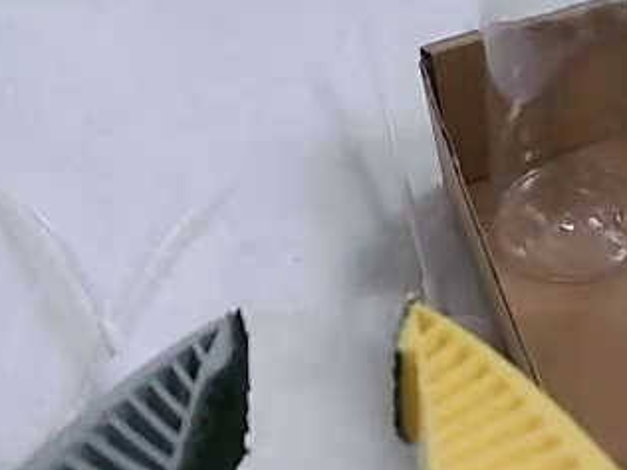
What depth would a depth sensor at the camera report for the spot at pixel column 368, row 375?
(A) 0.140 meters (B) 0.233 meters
B
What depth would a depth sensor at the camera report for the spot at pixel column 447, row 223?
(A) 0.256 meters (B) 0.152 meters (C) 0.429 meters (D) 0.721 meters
A
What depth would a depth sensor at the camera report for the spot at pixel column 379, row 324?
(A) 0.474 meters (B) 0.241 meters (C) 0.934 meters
B
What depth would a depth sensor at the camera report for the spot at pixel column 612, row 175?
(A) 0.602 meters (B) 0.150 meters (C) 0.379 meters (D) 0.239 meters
D
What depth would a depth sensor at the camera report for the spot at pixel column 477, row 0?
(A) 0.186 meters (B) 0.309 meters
B
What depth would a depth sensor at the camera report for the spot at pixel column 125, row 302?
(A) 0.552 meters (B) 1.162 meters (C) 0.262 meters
C
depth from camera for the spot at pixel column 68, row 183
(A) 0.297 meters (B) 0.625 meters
A
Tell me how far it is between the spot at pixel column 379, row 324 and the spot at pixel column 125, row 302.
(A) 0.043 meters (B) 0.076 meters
B
